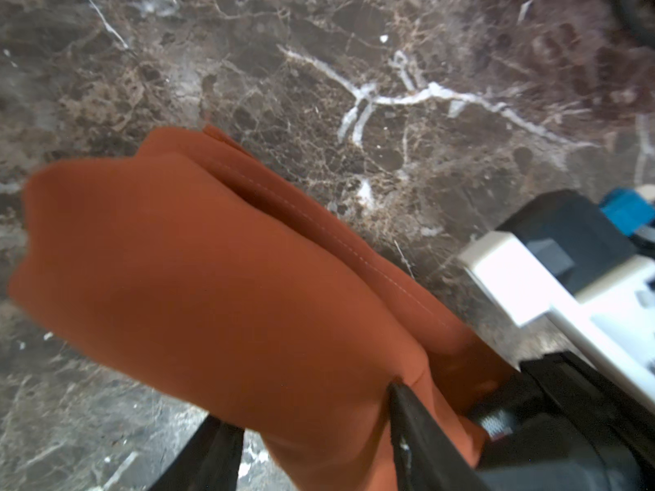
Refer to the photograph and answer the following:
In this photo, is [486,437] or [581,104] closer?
[486,437]

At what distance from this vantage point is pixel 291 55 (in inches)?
5.20

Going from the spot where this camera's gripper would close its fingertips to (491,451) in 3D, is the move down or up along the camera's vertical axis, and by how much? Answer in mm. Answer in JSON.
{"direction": "down", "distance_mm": 31}

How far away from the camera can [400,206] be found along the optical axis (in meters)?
0.16

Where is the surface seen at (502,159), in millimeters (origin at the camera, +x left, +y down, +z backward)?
(-110, -51, -177)

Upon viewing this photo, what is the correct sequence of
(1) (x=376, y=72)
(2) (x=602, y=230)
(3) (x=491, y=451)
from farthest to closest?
(1) (x=376, y=72), (3) (x=491, y=451), (2) (x=602, y=230)

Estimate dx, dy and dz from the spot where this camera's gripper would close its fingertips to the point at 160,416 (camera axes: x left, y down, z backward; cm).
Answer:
(7.4, 2.4, -2.9)

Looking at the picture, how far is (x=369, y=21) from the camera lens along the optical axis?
14.4 centimetres

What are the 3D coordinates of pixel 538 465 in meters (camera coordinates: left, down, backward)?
(-0.078, 0.076, -0.105)

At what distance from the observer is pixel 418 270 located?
6.41 inches

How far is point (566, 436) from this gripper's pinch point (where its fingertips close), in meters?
0.10

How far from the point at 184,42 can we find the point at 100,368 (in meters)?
0.14

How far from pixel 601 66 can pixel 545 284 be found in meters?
0.20

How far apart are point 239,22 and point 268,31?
0.01 m

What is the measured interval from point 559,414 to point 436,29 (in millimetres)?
187

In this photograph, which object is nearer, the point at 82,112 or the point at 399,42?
the point at 82,112

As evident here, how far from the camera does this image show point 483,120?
17.0cm

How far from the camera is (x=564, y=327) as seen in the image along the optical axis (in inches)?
4.06

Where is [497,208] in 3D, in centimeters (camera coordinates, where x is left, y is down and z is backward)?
(-10.7, -2.2, -17.8)

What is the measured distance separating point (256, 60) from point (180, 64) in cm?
3.3

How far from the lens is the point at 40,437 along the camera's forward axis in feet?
0.36

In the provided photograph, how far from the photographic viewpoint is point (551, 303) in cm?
9.9

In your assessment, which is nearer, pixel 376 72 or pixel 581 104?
pixel 376 72

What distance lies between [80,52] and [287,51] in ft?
0.28

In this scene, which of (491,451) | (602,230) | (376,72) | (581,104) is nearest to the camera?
(602,230)

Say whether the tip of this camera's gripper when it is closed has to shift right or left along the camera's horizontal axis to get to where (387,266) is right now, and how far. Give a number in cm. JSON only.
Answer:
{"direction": "right", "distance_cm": 3.4}

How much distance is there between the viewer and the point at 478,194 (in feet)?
0.57
